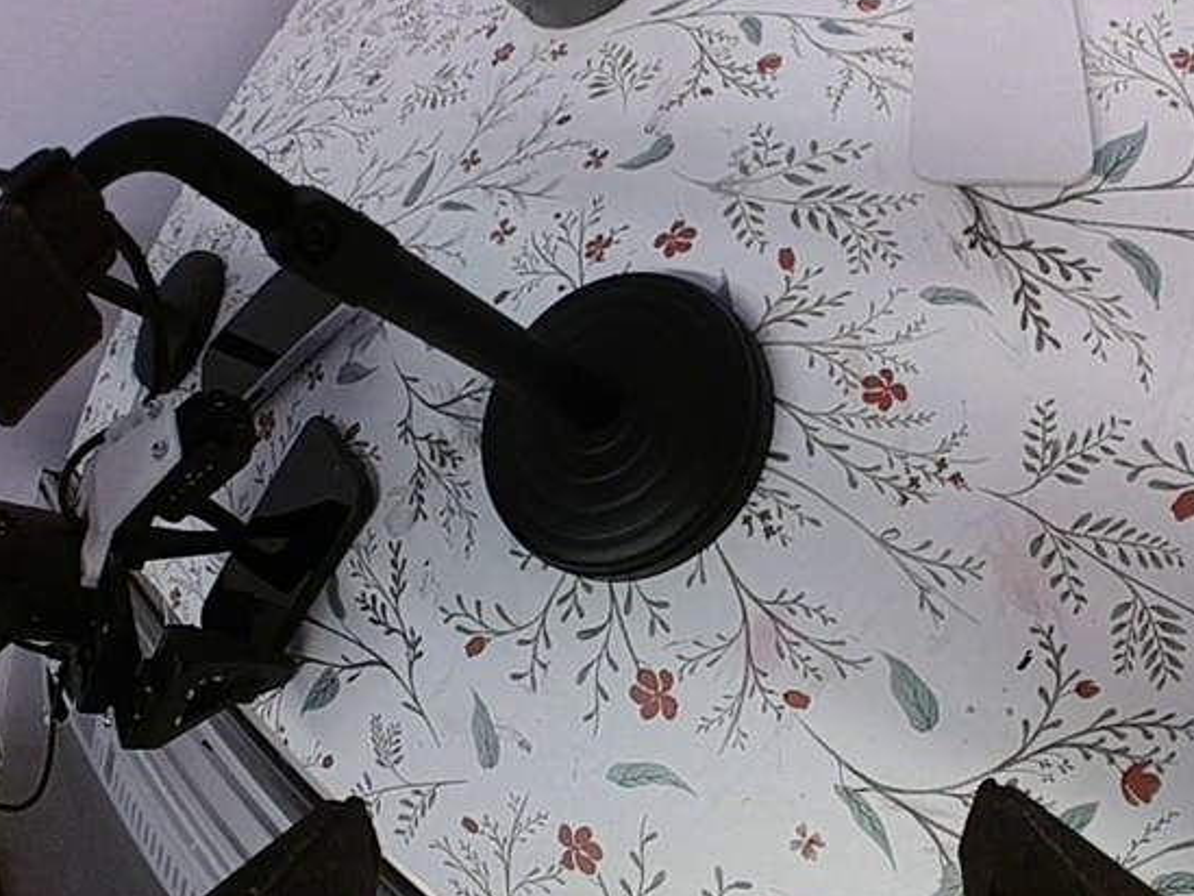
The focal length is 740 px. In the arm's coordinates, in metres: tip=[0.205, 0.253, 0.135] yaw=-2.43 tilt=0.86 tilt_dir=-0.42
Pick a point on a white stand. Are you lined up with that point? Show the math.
White stand: pixel (999, 105)
Going straight down, the gripper lands at: (860, 761)
Offset right in the picture ≈ 0.081 m
Offset up in the picture ≈ 0.213 m
Picture right, in the arm's axes = (cos(yaw), sin(yaw)) = (cos(-2.43), sin(-2.43)) = (-0.757, -0.653)
Picture up, in the arm's axes = (-sin(yaw), cos(yaw)) = (0.653, -0.757)
Move = offset right · picture right + offset up · picture up = 0.081 · (-0.757, -0.653) + 0.213 · (0.653, -0.757) = (0.078, -0.214) m
Target = tip + move = (0.205, 0.253) + (0.078, -0.214) = (0.283, 0.039) m
Length of the move = √(0.078² + (-0.214)²) = 0.228 m
Lined up (within 0.02 m)? 0.228 ≥ 0.02, so no
